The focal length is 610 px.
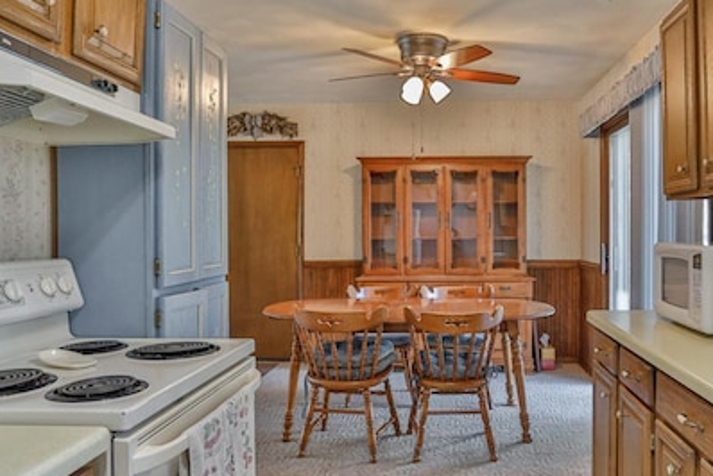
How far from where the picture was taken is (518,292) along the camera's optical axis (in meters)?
4.67

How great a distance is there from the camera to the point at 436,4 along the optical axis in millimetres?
2935

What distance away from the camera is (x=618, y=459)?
1.97m

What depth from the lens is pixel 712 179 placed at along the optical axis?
182 cm

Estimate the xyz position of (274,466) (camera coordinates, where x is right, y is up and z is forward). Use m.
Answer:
(-0.38, -1.12, 3.06)

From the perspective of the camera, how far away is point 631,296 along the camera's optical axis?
354 centimetres

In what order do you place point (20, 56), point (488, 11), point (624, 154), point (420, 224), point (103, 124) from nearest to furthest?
point (20, 56)
point (103, 124)
point (488, 11)
point (624, 154)
point (420, 224)

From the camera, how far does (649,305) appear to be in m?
3.27

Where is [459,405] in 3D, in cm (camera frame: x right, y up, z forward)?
(68, -109, 391)

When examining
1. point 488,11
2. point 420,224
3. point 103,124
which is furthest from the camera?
point 420,224

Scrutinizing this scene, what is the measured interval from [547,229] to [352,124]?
1916 mm

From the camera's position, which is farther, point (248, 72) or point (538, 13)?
point (248, 72)

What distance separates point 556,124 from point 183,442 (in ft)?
14.7

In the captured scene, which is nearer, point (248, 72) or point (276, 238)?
point (248, 72)

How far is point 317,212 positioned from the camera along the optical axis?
5.35 meters

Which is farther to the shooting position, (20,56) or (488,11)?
(488,11)

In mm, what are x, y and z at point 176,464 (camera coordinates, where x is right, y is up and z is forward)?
(-379, -488, 1375)

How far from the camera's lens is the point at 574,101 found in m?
4.99

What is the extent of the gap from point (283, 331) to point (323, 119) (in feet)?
6.13

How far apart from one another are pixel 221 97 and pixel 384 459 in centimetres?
188

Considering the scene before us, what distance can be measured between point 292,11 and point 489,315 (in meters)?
1.82

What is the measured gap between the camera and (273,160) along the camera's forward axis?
5384 millimetres

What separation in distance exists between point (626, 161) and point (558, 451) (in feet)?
7.07
